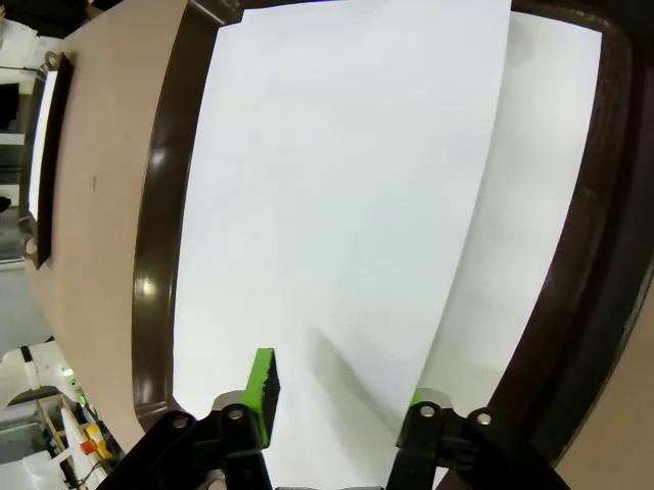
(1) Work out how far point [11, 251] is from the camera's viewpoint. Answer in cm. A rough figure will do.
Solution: Its depth is about 312 cm.
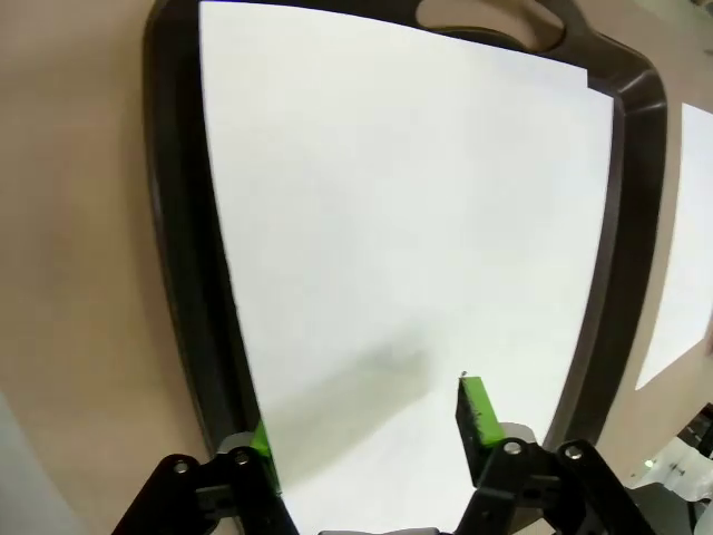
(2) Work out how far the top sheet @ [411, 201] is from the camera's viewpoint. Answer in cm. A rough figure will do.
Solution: Its depth is about 16 cm.
